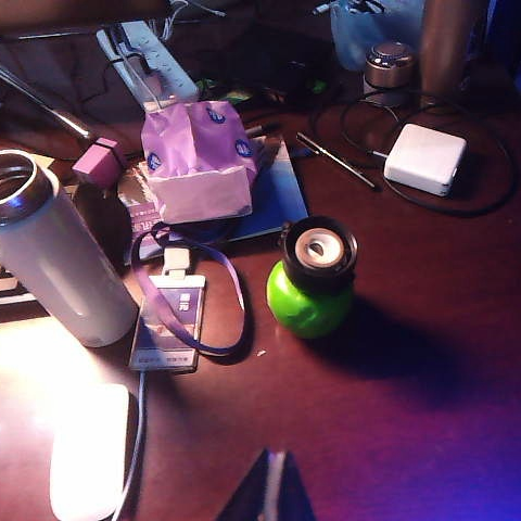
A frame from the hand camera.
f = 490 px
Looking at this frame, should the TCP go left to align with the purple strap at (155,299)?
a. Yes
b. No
a
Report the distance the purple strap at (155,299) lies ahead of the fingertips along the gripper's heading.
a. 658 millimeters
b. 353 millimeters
b
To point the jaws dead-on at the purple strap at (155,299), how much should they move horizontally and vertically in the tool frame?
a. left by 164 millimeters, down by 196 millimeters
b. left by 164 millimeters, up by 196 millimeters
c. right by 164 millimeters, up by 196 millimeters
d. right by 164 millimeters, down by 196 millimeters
a
